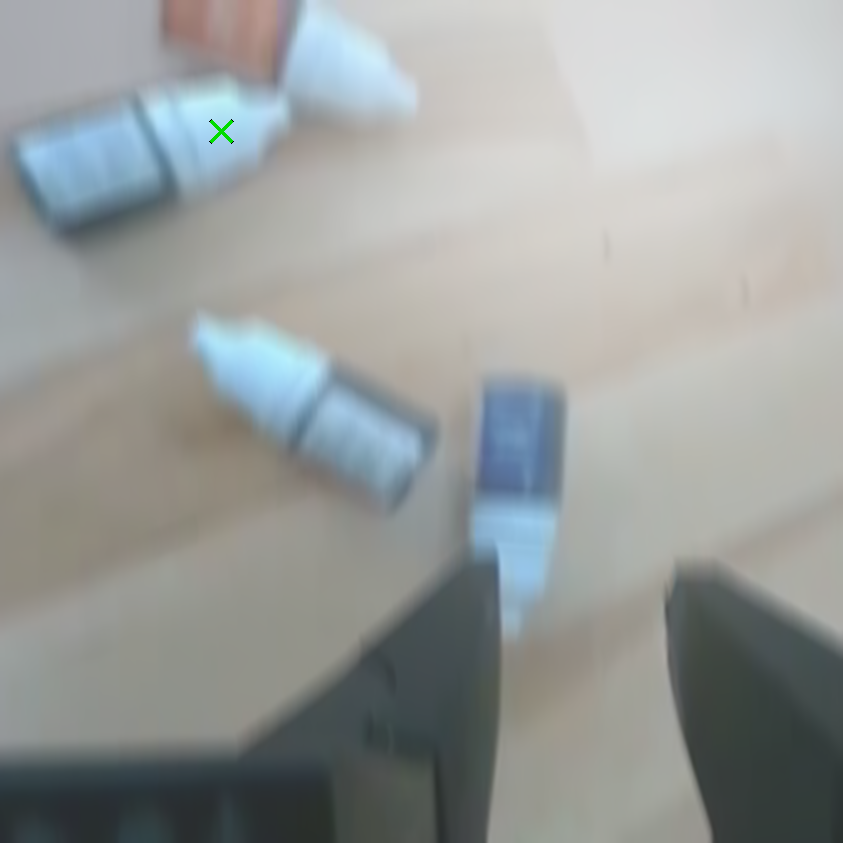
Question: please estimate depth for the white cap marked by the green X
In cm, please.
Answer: around 14.6 cm

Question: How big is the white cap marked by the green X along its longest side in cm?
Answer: around 2.3 cm

